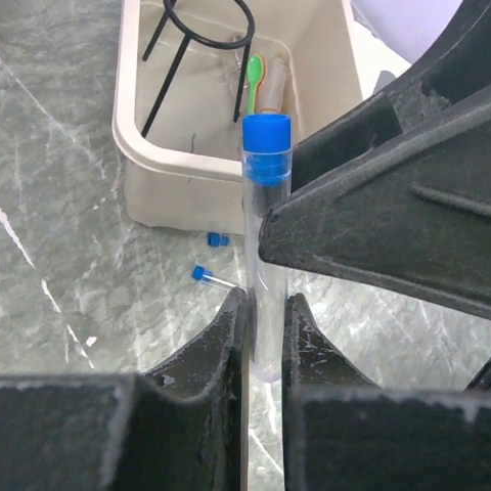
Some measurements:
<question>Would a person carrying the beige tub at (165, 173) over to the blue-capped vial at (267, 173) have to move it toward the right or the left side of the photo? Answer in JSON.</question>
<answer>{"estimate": "right"}</answer>
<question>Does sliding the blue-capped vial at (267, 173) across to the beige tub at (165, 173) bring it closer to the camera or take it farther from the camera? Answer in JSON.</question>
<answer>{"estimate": "farther"}</answer>
